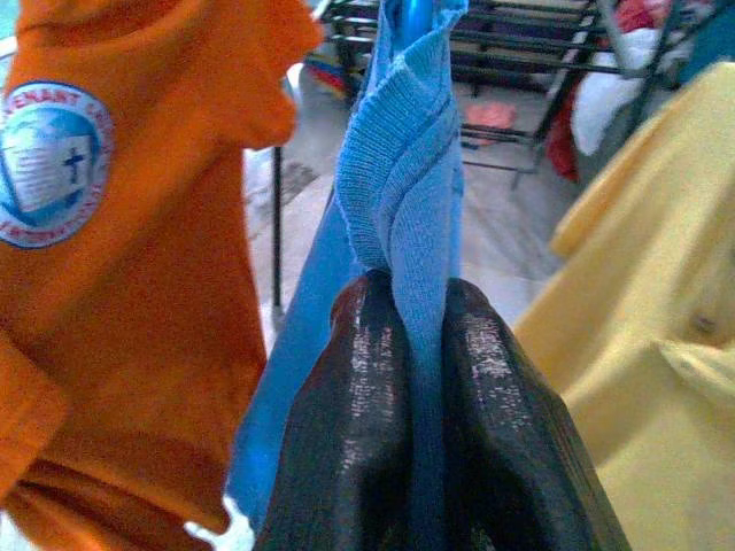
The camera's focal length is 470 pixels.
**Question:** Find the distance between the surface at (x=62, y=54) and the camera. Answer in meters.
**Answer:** The camera is 0.225 m from the surface at (x=62, y=54).

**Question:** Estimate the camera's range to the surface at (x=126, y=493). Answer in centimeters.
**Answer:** Approximately 35.2 cm.

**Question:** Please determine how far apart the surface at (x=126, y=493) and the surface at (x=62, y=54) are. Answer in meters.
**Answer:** Just about 0.304 m.

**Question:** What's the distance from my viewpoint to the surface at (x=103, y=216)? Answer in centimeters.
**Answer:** Maybe 27.1 cm.

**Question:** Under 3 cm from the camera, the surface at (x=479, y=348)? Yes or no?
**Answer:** No.

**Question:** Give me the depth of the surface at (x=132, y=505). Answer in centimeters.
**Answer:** Maybe 35.8 cm.

